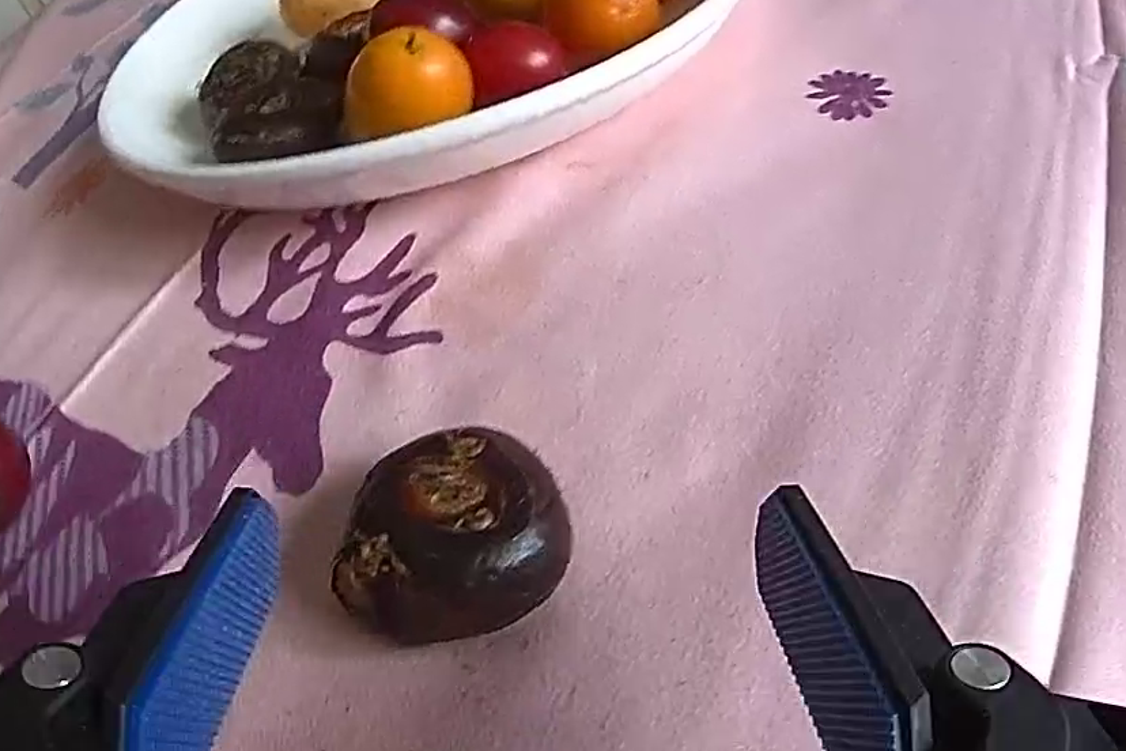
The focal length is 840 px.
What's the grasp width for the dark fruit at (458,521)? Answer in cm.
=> roughly 4.4 centimeters
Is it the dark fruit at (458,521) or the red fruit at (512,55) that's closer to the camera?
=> the dark fruit
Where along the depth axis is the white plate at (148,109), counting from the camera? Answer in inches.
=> roughly 11.9 inches
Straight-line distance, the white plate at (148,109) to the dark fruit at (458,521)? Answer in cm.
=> roughly 23.5 centimeters
